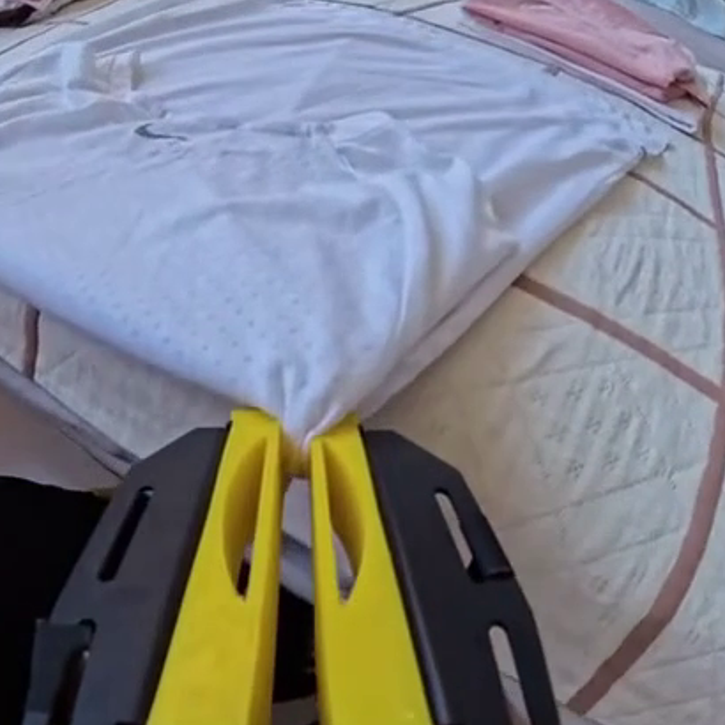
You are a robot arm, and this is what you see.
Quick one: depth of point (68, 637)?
Estimated at 0.058 metres.
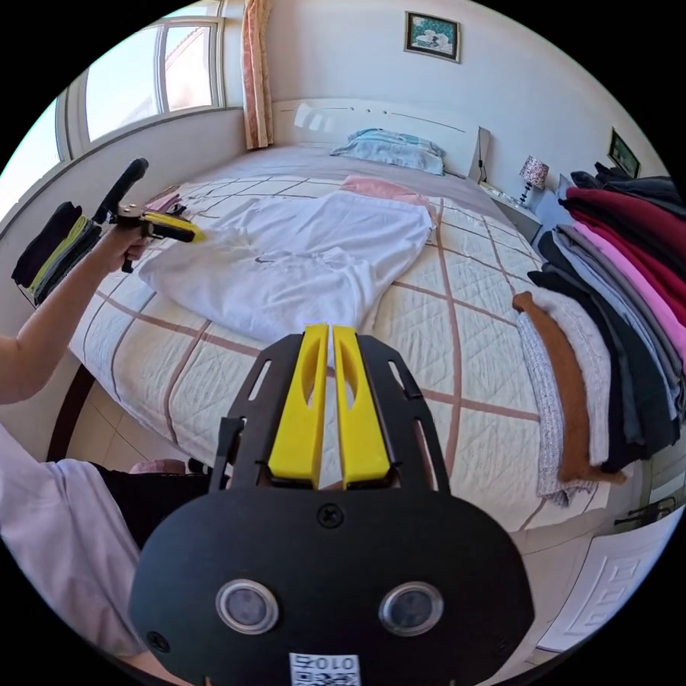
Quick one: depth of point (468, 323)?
Estimated at 0.333 metres.
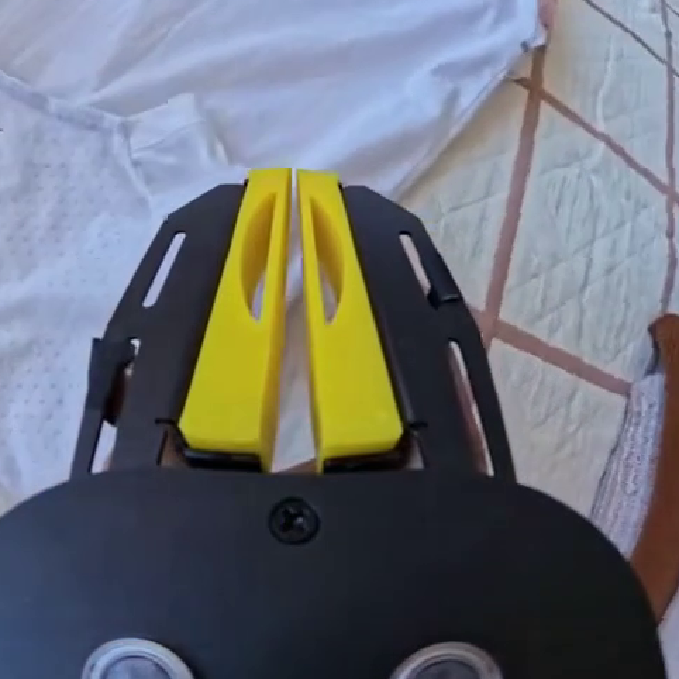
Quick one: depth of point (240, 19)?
Estimated at 0.194 metres.
